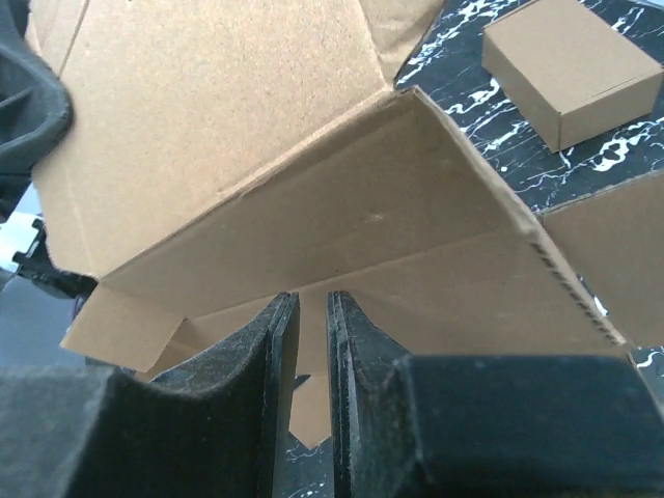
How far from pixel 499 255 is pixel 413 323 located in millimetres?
50

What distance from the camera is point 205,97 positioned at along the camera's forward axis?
0.11 metres

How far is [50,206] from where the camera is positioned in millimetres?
201

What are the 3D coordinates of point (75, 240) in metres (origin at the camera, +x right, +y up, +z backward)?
(-0.119, 0.006, -0.187)

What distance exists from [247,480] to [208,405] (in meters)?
0.04

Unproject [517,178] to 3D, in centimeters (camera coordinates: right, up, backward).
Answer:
(19.3, 7.7, -42.4)

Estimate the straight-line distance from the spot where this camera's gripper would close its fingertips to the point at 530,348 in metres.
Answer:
0.09

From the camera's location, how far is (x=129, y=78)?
136mm

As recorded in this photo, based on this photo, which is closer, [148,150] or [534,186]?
[148,150]

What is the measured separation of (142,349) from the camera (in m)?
0.20

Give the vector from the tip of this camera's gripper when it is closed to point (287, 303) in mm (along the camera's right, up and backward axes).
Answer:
(-6, 1, 19)

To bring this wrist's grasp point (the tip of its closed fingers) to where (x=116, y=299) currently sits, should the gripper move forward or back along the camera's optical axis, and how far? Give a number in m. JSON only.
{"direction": "forward", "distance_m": 0.038}

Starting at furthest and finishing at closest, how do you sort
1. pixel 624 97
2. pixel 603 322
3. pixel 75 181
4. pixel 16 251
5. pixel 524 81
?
pixel 16 251, pixel 524 81, pixel 624 97, pixel 75 181, pixel 603 322

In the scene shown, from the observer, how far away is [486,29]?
481 millimetres

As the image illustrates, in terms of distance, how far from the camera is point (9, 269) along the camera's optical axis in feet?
1.57

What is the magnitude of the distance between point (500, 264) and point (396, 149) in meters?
0.05

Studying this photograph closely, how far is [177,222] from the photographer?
0.13 m

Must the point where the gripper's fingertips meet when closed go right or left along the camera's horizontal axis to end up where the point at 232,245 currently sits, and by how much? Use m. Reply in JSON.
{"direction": "left", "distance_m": 0.025}

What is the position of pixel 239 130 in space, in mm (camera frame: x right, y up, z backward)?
(-25, 33, -108)

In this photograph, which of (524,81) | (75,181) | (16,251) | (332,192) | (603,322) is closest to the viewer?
(332,192)

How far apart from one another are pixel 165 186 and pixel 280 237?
0.04 m

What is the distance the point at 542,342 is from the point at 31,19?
0.893 feet

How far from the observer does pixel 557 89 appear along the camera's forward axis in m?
0.40

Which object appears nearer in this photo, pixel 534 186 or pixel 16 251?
pixel 534 186

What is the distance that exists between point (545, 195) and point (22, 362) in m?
0.77

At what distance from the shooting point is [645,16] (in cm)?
45.8
